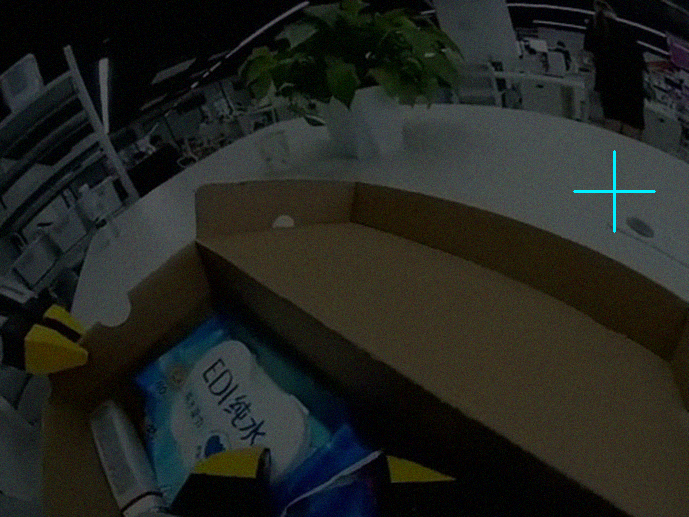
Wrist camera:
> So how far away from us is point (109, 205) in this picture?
157.5 centimeters.
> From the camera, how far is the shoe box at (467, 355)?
8.6 centimeters.
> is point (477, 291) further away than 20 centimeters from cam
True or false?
False.
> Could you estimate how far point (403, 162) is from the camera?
47.6 centimeters.
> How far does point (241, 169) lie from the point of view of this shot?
77.6 centimeters.
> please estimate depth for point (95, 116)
125.0 centimeters.
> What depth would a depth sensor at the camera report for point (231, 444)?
11.9 centimeters.
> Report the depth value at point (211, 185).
19.7 centimeters.
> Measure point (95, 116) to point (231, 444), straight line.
211.1 centimeters.
